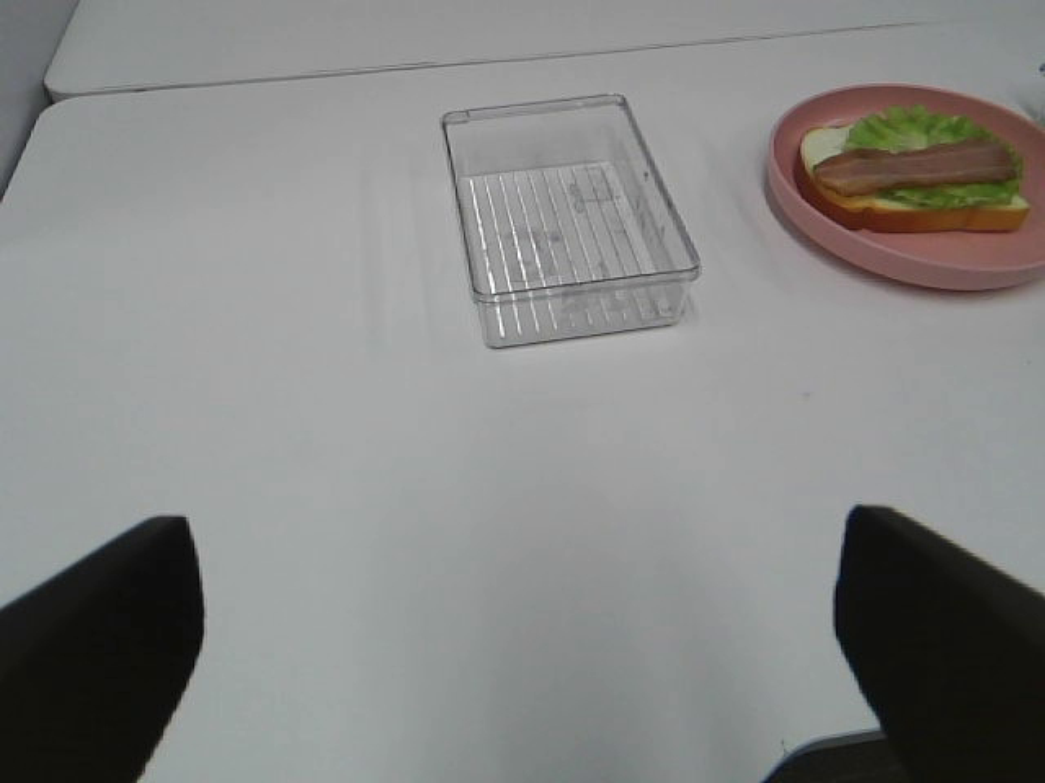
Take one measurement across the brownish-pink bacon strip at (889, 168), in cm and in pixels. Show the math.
Real size ≈ 13.0 cm
Opposite edges: (816, 176), (1009, 157)
Apparent size = √((1009 − 816)² + (176 − 157)²) = 194 px
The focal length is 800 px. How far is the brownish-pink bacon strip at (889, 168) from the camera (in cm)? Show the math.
Distance from the camera = focal length × real size / apparent size = 800 × 13.0 / 194 = 53.6 cm
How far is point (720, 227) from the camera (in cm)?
55.8
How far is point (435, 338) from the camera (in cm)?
49.3
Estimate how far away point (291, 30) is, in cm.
74.3
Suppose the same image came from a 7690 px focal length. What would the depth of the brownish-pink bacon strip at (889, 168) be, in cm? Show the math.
Distance from the camera = focal length × real size / apparent size = 7690 × 13.0 / 194 = 515.3 cm
